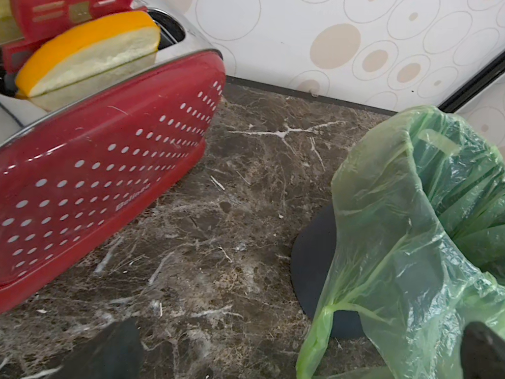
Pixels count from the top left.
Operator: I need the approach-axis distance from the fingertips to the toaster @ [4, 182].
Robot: ~9.9 cm
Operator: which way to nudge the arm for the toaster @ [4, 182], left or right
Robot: left
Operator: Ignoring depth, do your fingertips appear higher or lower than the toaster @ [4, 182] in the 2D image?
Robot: lower
